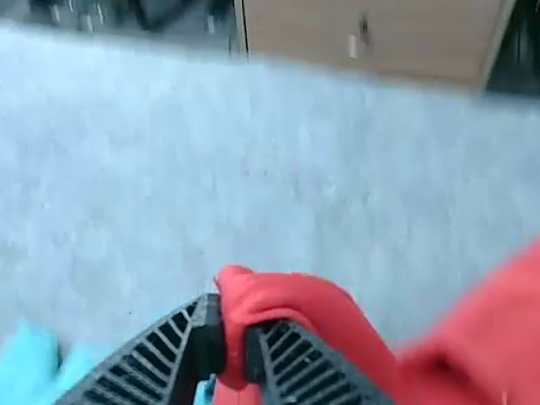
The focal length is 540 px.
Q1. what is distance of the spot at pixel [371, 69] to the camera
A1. It's about 113.5 centimetres away.

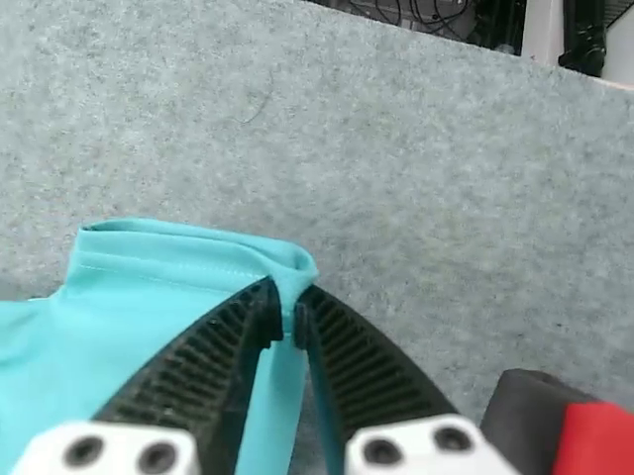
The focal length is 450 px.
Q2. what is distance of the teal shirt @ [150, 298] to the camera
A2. It's about 19.4 centimetres away.

